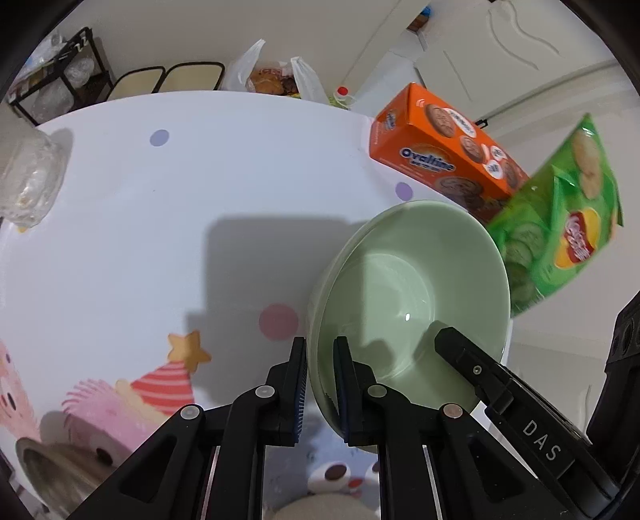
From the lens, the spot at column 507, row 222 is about 13 centimetres away.
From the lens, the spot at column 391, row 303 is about 14 centimetres away.
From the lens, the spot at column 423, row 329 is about 15 centimetres away.
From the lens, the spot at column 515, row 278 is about 14 centimetres away.
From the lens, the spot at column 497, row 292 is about 11 centimetres away.
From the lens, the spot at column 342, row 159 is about 16 centimetres away.
